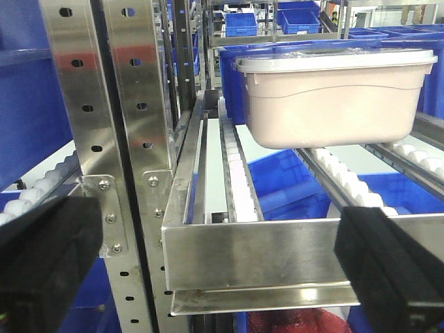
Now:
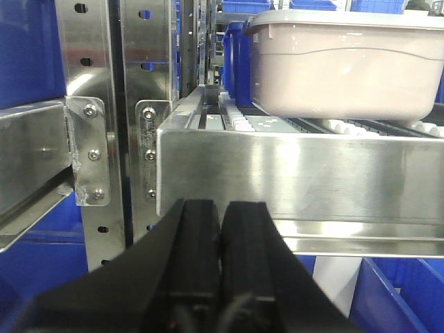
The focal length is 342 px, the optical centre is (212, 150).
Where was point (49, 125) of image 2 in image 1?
hidden
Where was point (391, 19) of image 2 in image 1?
[367, 60]
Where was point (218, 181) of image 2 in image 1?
[212, 261]
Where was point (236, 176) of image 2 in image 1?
[226, 256]
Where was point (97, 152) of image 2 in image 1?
[113, 216]
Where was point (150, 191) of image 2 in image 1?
[159, 247]
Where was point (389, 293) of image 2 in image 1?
hidden
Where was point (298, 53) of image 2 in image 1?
[283, 96]
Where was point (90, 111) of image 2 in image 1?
[104, 186]
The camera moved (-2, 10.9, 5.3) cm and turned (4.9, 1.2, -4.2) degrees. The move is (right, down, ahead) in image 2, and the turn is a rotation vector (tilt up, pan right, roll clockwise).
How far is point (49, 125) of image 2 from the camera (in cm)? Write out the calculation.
In image 1: hidden, so can't triangulate
Depth by eye ≈ 35.0 cm
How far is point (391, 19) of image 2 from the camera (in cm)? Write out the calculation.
In image 1: (367, 60)
Lens distortion: small
Corrected for the turn = (367, 60) rotated by (-4.9, -1.2, 4.2) degrees = (361, 102)
Disparity in y = 102 - 19 = 83 px
Pixels from centre = 102 - 150 = -48 px
Depth = (focal length · move down - pixels from centre · move ahead) / disparity = (342 · 10.9 - (-48) · 5.3) / 83 = (3727.8 - (-254.4)) / 83 = 3982.2 / 83 = 48.0 cm
